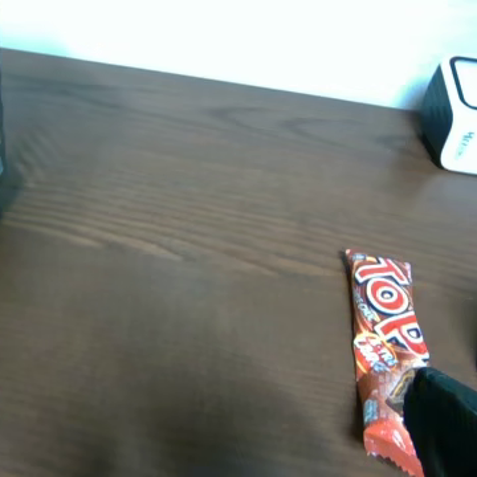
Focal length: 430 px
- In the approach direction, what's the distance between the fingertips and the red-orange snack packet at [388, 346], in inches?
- 5.6 in
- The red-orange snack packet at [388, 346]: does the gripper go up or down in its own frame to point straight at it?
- Down
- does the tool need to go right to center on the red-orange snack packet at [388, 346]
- Yes
